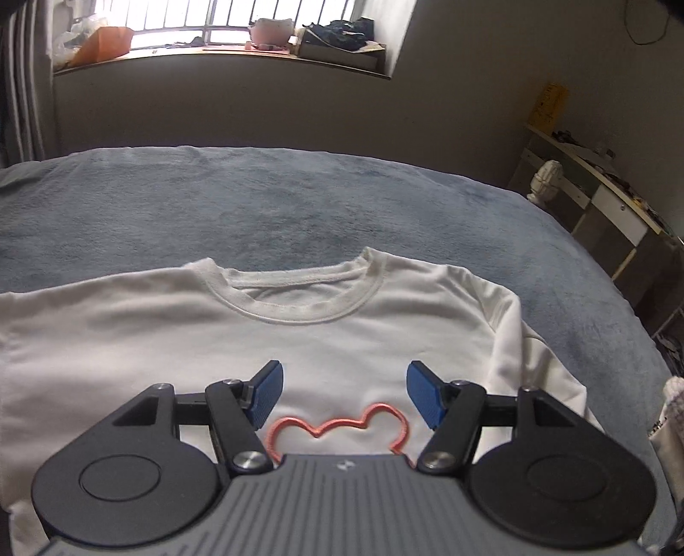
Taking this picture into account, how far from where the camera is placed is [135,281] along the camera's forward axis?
258 millimetres

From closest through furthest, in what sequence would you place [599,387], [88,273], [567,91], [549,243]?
[88,273] < [599,387] < [549,243] < [567,91]

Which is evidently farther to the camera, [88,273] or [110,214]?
[110,214]

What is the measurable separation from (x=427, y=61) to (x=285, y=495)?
1.423 m

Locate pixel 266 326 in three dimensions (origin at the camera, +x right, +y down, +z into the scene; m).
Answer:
(-0.066, 0.030, 0.271)

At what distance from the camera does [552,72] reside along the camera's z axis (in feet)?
3.313

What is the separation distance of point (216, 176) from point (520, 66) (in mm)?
1432

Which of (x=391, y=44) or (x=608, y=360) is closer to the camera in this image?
(x=608, y=360)

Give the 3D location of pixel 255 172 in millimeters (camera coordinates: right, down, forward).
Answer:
(-140, -193, 475)

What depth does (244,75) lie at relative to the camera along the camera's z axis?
0.975 metres

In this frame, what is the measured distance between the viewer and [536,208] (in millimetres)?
711

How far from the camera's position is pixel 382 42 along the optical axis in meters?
1.123

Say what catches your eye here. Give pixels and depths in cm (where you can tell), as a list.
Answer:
- orange bag (107,42)
- white sweatshirt (171,342): 23.2 cm
- bed (299,205): 42.7 cm
- window (239,21)

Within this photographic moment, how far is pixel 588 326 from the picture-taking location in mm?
397

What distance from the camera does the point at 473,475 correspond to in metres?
0.052

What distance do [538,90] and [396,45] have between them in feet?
2.384

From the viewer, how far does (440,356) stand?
11.47 inches

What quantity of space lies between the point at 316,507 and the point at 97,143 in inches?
62.43
